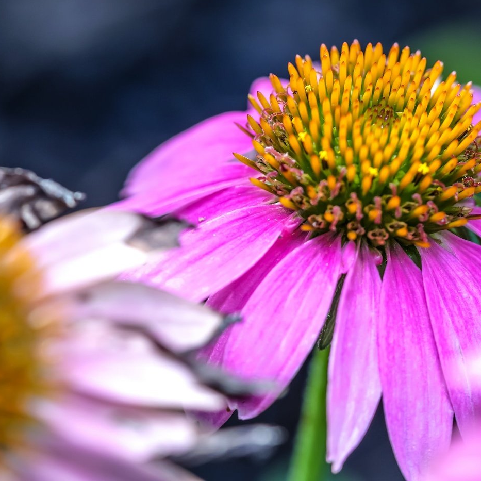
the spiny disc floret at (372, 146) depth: 6.0 inches
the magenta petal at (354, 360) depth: 5.3 inches
